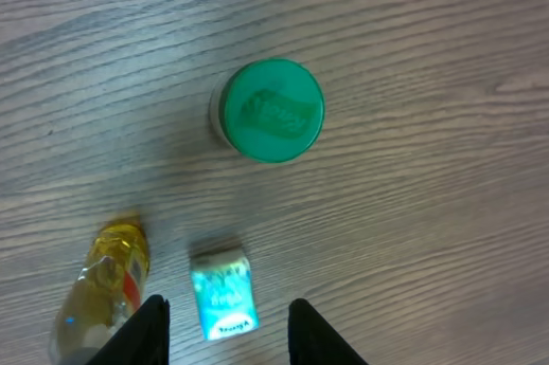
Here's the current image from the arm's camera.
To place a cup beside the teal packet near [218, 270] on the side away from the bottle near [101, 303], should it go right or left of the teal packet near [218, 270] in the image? Right
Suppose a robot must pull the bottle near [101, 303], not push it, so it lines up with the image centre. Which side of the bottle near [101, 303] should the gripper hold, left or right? Right
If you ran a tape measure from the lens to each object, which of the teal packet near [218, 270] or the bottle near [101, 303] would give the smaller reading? The bottle
